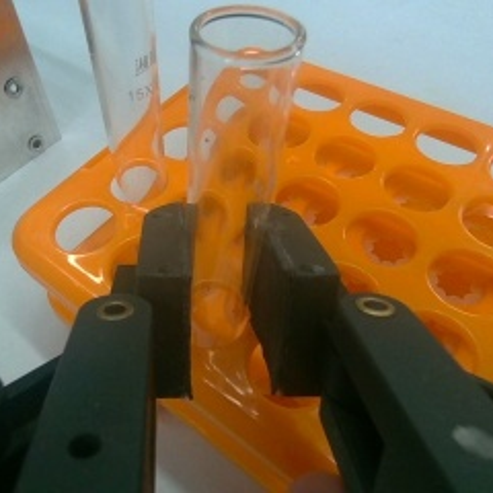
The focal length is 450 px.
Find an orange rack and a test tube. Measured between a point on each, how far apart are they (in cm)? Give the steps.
Orange rack: pixel (454, 210), depth ≈ 11.9 cm
Test tube: pixel (118, 81), depth ≈ 10.0 cm
Gap in the image plane ≈ 9.2 cm
Depth gap = 11.9 - 10.0 = 1.9 cm
Straight-line distance = sqrt(gap in the image plane^2 + depth gap^2) = sqrt(9.2^2 + 1.9^2) = 9.4 cm
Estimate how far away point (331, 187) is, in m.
0.128
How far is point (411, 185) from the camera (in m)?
0.129
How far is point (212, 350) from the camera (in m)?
0.095
